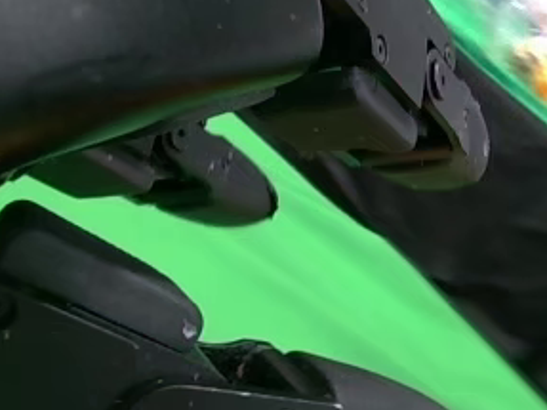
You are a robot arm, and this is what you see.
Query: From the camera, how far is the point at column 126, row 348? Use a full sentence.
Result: The distance from the camera to the point at column 126, row 348 is 78 mm.
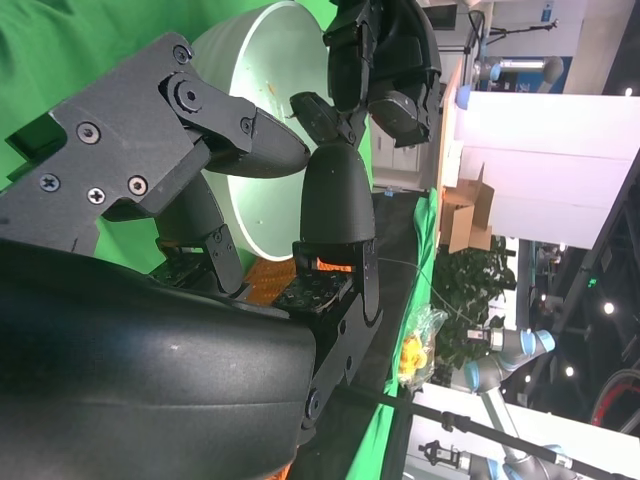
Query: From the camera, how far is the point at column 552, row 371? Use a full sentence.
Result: The distance from the camera to the point at column 552, row 371 is 5497 mm.
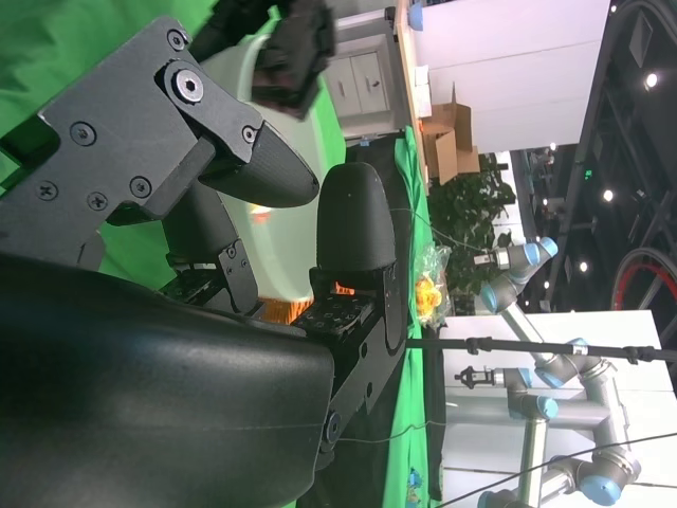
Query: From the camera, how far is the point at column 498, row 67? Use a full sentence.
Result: The distance from the camera to the point at column 498, row 67 is 2432 mm.
